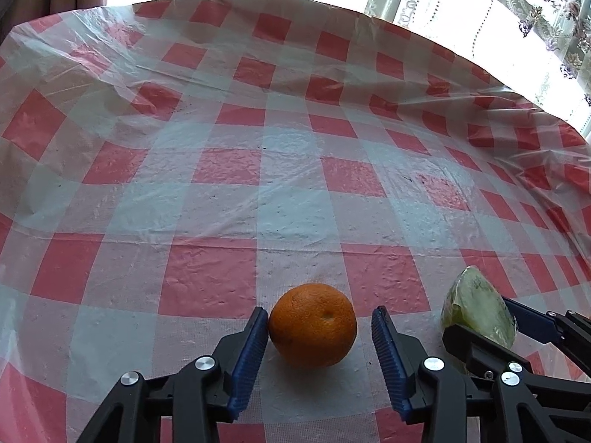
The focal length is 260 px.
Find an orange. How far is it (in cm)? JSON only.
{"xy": [313, 325], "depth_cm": 10.6}
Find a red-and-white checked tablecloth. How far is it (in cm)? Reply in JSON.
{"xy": [251, 187], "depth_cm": 19.8}
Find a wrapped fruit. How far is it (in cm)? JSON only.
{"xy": [478, 309], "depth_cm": 13.0}
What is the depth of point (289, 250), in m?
0.169
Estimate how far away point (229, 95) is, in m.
0.291
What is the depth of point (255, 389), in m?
0.112
